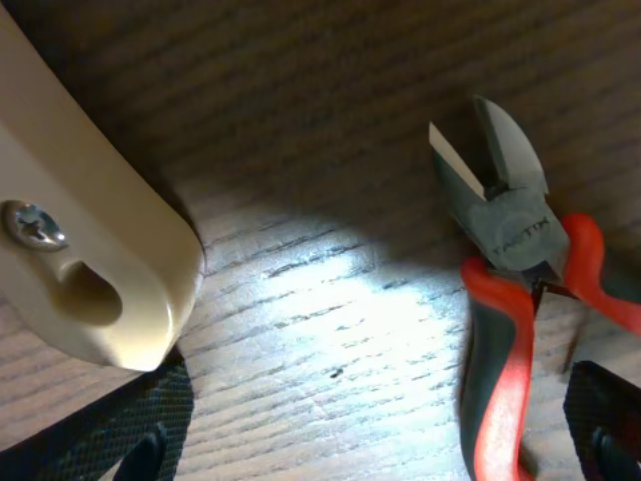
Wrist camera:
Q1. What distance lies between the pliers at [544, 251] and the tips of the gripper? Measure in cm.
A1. 4.9 cm.

